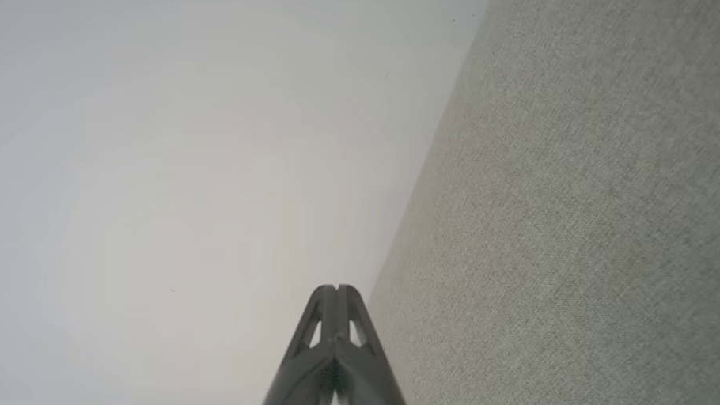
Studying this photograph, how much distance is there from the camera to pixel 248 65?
0.548 m

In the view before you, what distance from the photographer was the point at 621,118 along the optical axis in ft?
0.547

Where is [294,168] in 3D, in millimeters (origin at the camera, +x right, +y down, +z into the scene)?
(-108, -56, 633)

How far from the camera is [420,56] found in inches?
22.51

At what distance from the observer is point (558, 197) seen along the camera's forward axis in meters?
0.192

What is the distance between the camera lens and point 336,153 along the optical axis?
630 millimetres

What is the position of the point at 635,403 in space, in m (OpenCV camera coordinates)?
(0.099, 0.072, 0.137)

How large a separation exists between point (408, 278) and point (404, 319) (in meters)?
0.037

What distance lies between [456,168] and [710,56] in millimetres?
182

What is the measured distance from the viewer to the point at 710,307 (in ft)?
0.399

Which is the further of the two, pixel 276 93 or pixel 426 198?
pixel 276 93

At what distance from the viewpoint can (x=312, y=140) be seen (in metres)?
0.615

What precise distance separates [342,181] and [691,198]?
0.528m

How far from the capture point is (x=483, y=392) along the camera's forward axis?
0.218 metres

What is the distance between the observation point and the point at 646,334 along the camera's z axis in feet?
0.455

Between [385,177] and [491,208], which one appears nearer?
[491,208]

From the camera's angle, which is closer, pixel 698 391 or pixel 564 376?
pixel 698 391

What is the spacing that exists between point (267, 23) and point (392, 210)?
354mm

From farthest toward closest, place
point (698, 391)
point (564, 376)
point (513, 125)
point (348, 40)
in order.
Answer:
point (348, 40) → point (513, 125) → point (564, 376) → point (698, 391)

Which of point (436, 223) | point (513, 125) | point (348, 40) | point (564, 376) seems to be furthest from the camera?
point (348, 40)

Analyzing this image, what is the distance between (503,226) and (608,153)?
72mm

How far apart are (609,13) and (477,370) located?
0.640ft

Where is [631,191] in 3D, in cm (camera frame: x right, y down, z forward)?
(10.5, -0.4, 15.6)
